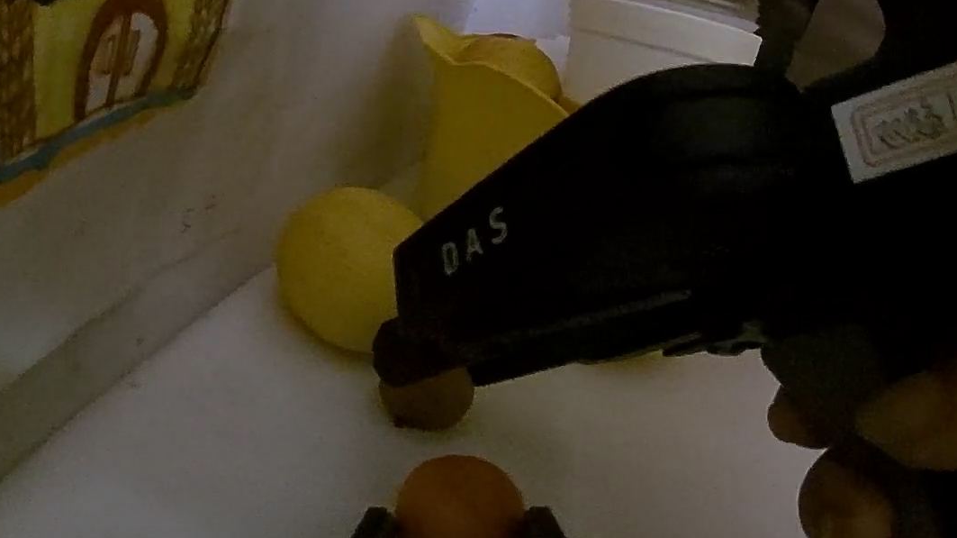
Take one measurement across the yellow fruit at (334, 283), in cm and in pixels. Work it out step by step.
Real span ≈ 5.2 cm
Edges: (320, 336), (362, 188)
Span in pixels = √((362 − 320)² + (336 − 188)²) = 154 px
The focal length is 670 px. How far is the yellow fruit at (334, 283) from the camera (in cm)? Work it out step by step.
Distance from the camera = focal length × real span ÷ span in pixels = 670 × 5.2 ÷ 154 = 22.6 cm
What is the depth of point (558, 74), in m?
0.276
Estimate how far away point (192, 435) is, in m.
0.176
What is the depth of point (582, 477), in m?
0.225
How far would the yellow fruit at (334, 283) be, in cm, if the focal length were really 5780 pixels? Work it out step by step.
Distance from the camera = focal length × real span ÷ span in pixels = 5780 × 5.2 ÷ 154 = 195.2 cm
